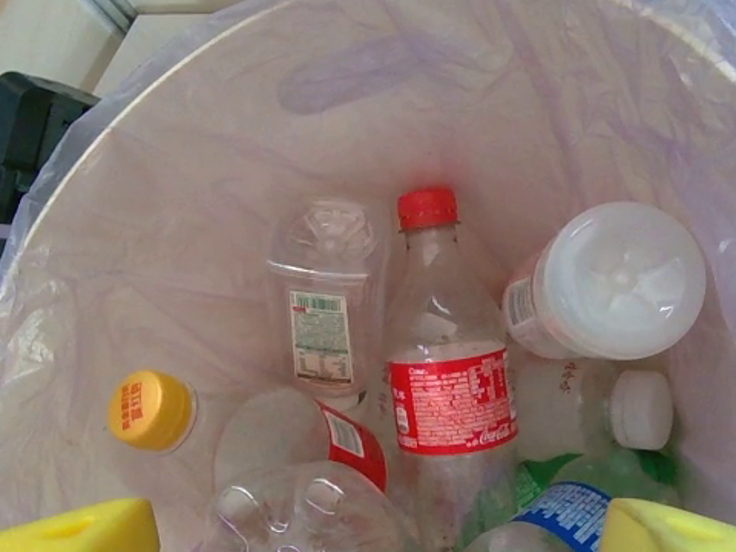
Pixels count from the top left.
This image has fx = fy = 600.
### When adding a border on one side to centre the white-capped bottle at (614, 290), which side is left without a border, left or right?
left

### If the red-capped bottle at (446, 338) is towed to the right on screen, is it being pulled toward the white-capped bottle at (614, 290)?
yes

